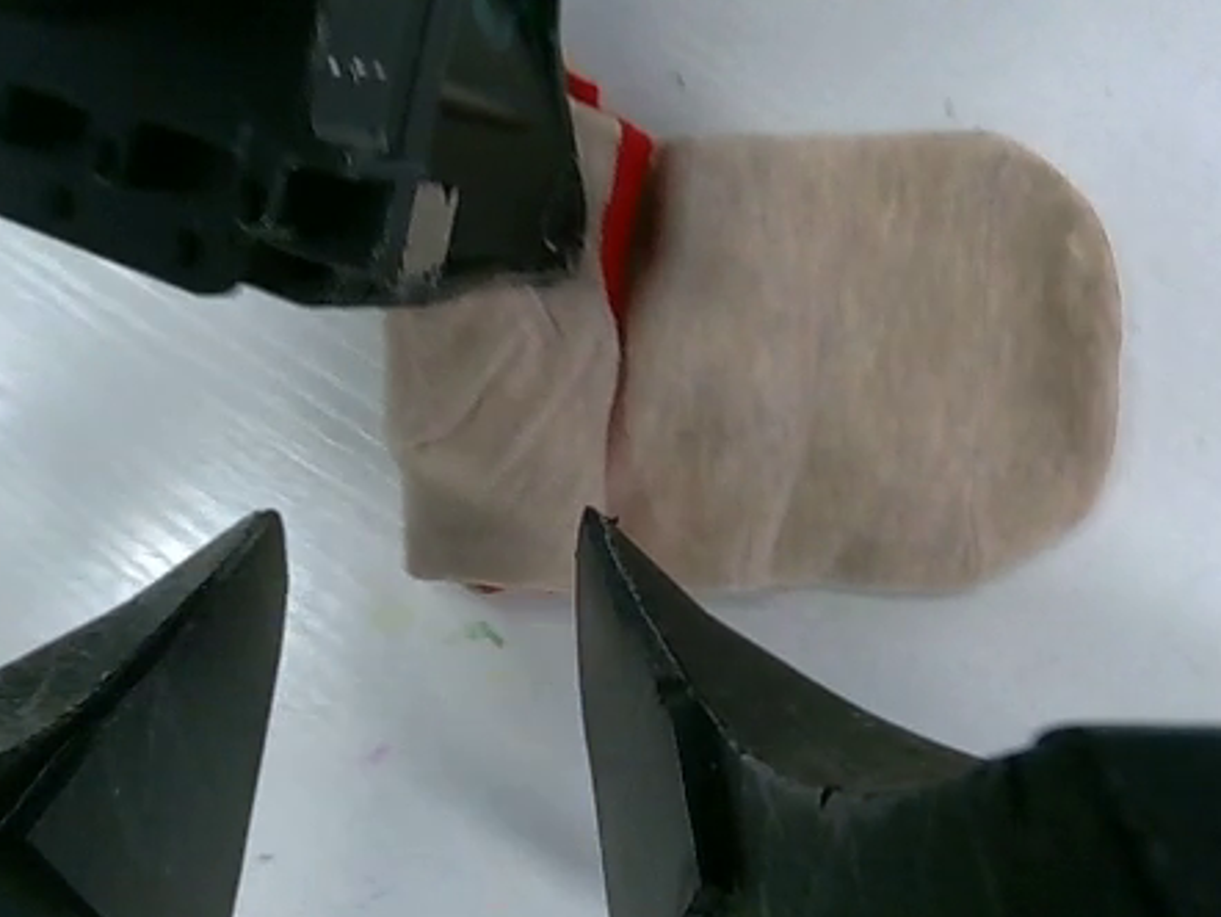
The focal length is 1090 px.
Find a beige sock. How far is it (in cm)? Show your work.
Location: (868, 390)
Edges: (625, 361), (1117, 361)
Apparent size = 1117 - 625 = 492 px
Actual size ≈ 8.4 cm
Distance = focal length * actual size / apparent size = 1090 * 8.4 / 492 = 18.6 cm
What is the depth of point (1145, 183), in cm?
19.6
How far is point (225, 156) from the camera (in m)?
0.10
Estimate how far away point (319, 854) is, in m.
0.20
